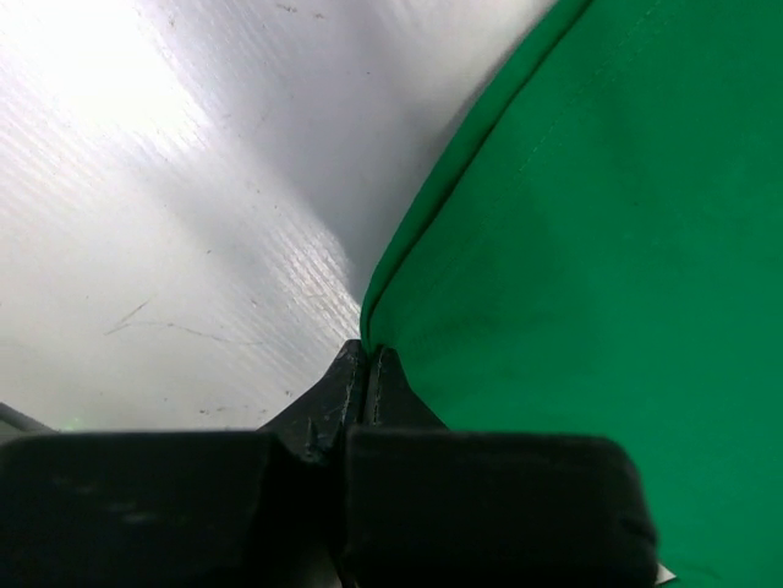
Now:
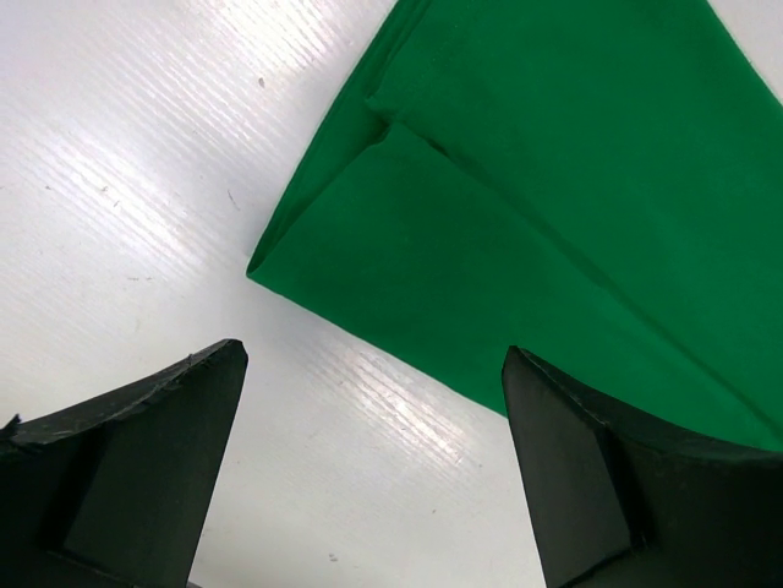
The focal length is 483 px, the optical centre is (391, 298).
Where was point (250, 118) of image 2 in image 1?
out of view
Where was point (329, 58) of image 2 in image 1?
out of view
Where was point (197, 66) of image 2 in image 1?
out of view
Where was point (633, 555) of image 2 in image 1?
on the gripper
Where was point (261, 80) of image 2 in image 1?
out of view
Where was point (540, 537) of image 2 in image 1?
on the gripper
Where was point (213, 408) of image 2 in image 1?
on the gripper
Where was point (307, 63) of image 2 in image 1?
out of view
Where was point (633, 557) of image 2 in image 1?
on the gripper
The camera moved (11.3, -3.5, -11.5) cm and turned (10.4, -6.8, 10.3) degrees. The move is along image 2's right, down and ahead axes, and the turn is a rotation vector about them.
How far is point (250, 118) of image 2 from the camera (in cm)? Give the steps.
Match in image 1: out of view, so can't triangulate
Depth by eye ≈ 22.3 cm
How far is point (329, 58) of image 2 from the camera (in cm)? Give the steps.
Match in image 1: out of view, so can't triangulate
Depth by eye ≈ 21.5 cm
